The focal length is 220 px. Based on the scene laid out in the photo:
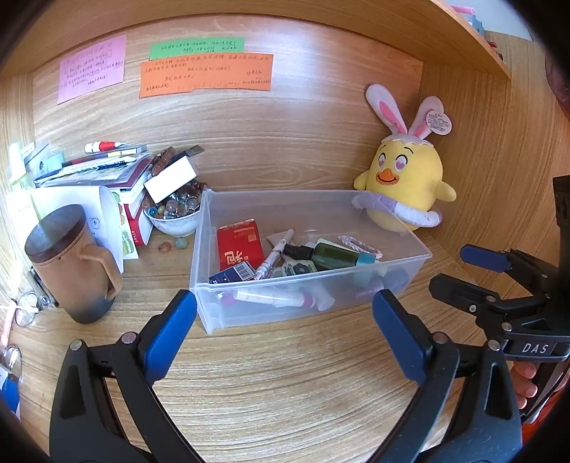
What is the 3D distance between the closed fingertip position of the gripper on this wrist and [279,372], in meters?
0.106

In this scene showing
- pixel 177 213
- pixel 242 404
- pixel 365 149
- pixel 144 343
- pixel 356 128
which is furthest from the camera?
pixel 365 149

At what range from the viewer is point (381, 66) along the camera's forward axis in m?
0.296

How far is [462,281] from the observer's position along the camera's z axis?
104mm

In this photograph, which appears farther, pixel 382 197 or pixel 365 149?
pixel 365 149

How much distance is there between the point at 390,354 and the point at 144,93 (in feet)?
1.568

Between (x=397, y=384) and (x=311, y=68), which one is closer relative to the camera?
(x=397, y=384)

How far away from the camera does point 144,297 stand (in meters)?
0.217

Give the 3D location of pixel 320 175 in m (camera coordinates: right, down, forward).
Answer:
(0.068, -0.106, 0.411)

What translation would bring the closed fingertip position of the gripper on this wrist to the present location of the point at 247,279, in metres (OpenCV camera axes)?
(-0.038, 0.015, 0.089)

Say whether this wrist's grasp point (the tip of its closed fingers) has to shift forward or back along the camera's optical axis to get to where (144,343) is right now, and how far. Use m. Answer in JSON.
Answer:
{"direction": "back", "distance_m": 0.068}

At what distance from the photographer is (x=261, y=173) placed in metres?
0.376

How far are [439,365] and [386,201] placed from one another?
0.298 m

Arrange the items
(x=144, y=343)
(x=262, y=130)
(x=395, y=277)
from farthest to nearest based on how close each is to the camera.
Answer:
1. (x=262, y=130)
2. (x=395, y=277)
3. (x=144, y=343)

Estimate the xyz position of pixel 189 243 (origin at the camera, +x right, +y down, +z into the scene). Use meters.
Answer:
(-0.142, 0.020, 0.304)

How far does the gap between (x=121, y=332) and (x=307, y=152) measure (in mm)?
394

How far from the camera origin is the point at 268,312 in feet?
0.658

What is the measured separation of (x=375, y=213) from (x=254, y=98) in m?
0.265

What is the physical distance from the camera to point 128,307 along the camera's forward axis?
20.0cm

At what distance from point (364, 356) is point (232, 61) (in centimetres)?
42.0

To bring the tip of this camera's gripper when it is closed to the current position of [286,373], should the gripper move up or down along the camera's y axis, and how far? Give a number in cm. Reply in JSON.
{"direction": "down", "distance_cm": 9.8}

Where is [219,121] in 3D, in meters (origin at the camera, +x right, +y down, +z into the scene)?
(-0.103, -0.172, 0.304)

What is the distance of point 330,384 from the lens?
0.164m

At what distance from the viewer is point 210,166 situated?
0.341 m

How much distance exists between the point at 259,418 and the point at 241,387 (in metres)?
0.034

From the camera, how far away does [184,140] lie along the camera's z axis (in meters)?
0.304

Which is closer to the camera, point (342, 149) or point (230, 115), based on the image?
point (230, 115)
